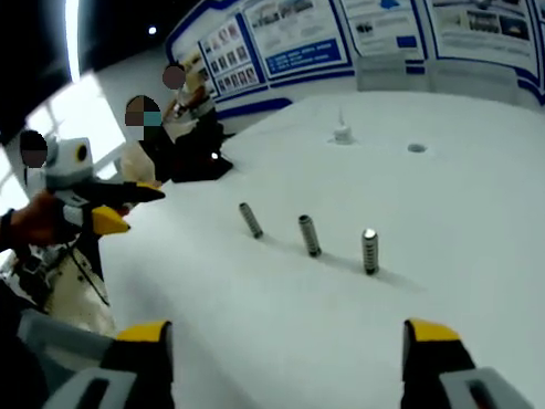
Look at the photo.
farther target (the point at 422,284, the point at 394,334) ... point at 422,284
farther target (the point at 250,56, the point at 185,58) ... point at 185,58
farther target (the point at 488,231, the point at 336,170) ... point at 336,170
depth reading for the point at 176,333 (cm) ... 23.9
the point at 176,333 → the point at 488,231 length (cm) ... 40.8
